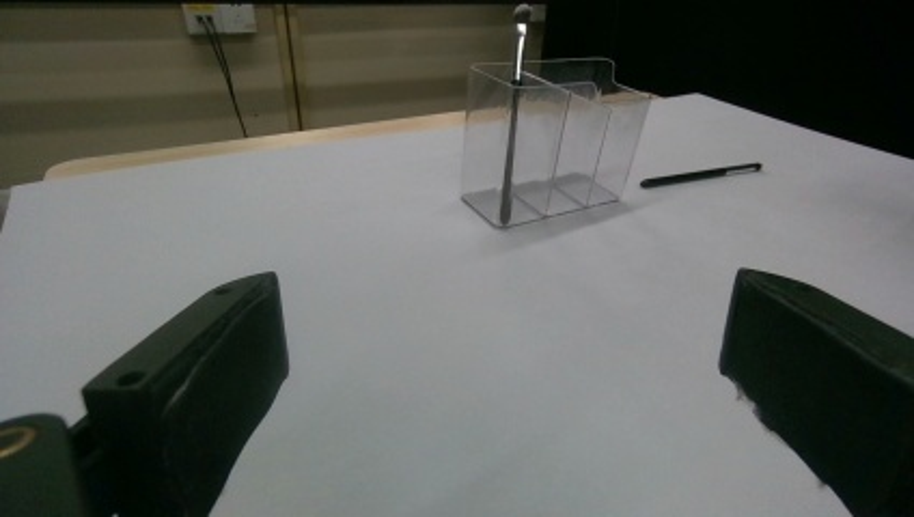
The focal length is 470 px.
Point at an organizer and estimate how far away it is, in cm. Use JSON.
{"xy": [576, 113], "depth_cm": 30.9}
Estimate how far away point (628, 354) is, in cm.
24.2
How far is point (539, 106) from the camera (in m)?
0.292
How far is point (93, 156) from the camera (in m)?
1.209
